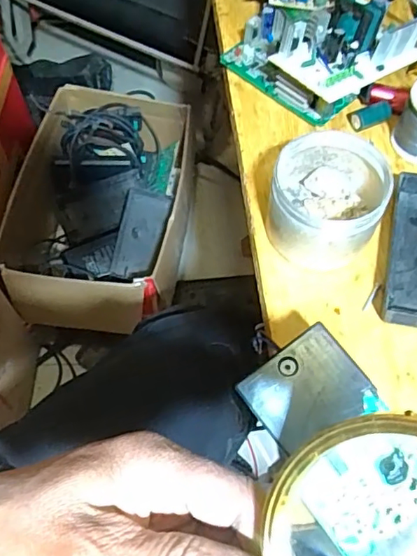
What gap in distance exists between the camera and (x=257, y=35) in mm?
519

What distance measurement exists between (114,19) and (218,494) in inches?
37.89

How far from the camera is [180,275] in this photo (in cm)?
102.8

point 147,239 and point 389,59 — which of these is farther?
point 147,239

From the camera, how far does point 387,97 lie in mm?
478

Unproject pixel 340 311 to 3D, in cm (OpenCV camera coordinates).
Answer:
(9.6, 2.5, 39.2)

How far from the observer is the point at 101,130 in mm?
988

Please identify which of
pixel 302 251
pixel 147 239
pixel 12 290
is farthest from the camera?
pixel 147 239

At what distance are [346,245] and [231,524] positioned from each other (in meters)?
0.228

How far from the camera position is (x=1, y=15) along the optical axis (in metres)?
1.139

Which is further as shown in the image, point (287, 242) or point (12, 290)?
point (12, 290)

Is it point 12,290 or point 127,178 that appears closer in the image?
point 12,290

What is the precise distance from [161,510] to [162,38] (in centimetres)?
91.4

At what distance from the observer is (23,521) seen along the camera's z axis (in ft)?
0.609

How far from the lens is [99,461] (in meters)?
0.201

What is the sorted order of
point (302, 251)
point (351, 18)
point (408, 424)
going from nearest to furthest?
point (408, 424)
point (302, 251)
point (351, 18)

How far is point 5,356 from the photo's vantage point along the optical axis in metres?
0.758

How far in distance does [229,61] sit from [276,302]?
25.1 centimetres

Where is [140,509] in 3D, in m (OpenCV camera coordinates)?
(-0.026, 0.087, 0.199)

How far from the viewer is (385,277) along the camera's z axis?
15.92 inches

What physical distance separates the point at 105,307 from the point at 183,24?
50.4cm

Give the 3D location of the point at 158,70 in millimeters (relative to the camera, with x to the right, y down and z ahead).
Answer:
(-114, -472, 1247)

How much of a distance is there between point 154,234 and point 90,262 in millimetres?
120
